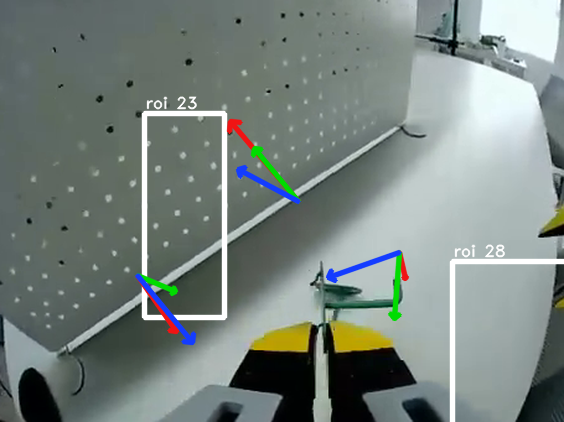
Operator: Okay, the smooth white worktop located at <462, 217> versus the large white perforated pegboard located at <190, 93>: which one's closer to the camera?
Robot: large white perforated pegboard
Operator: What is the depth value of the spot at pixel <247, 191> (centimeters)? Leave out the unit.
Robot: 29.5
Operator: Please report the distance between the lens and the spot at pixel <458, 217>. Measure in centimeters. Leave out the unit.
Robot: 29.2
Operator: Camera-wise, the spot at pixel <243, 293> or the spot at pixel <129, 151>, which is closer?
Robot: spot at pixel <129, 151>
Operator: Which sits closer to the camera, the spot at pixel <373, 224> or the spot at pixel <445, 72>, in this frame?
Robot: spot at pixel <373, 224>
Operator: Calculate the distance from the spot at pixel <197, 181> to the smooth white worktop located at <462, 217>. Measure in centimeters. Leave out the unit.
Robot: 32.8
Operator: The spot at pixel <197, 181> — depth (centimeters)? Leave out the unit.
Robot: 24.5
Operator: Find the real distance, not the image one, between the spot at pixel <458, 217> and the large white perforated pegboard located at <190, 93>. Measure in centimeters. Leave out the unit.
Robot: 34.3
